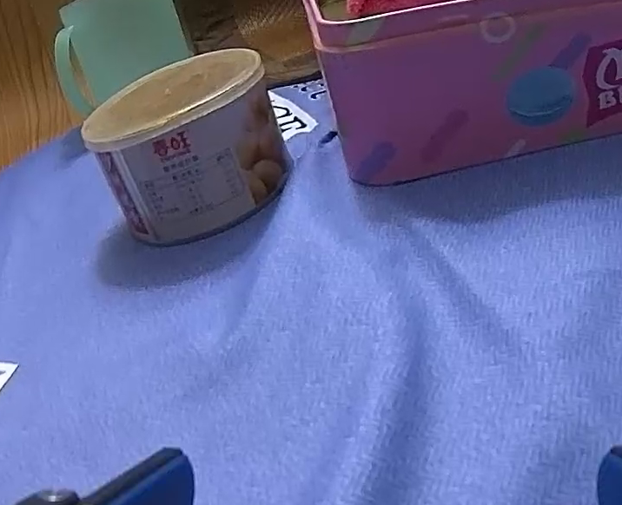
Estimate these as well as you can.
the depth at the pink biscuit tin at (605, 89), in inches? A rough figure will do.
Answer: 9
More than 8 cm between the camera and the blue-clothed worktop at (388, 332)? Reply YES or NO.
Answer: YES
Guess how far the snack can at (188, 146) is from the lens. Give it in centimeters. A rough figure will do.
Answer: 25
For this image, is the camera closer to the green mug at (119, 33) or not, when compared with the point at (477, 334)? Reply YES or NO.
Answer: NO
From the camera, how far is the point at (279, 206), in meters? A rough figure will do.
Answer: 0.26
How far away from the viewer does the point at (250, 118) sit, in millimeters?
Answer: 262
